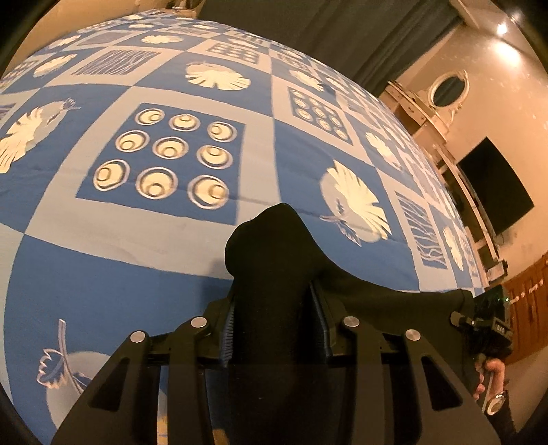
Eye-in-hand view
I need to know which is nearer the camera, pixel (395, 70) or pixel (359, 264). Pixel (359, 264)
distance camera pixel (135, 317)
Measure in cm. Around 10 centimeters
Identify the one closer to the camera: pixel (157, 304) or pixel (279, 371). Pixel (279, 371)
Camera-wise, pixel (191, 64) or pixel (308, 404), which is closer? Pixel (308, 404)
